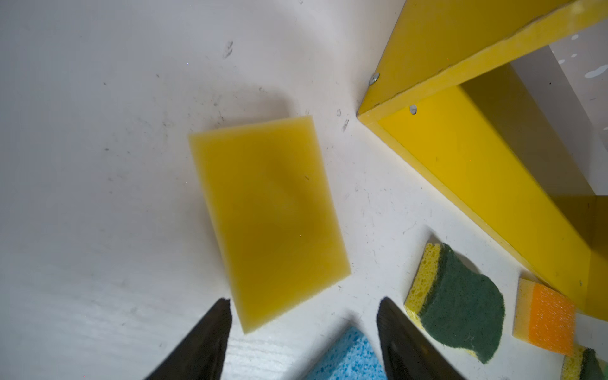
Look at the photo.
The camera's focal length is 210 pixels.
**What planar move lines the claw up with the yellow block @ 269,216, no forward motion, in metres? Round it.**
left: 0.02, then up: 0.02

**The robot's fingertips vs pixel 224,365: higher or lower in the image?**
higher

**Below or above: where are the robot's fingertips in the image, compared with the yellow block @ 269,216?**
below

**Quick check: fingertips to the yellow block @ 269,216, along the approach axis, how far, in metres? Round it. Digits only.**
0.03

